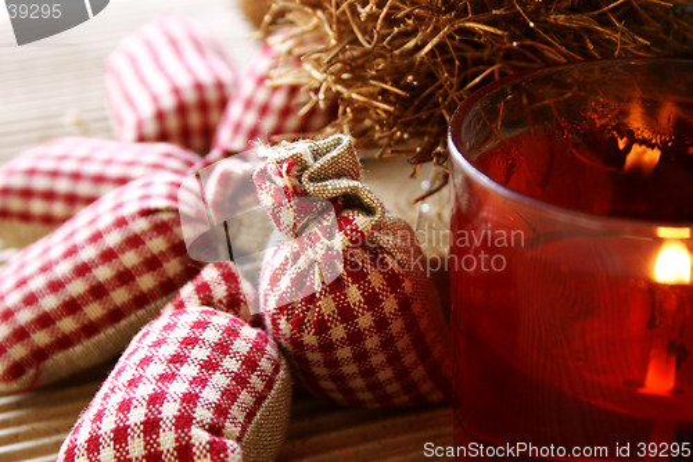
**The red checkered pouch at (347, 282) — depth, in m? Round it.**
0.23m.

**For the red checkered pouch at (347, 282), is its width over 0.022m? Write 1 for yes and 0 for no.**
1

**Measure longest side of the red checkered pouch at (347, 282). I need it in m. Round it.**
0.06m.

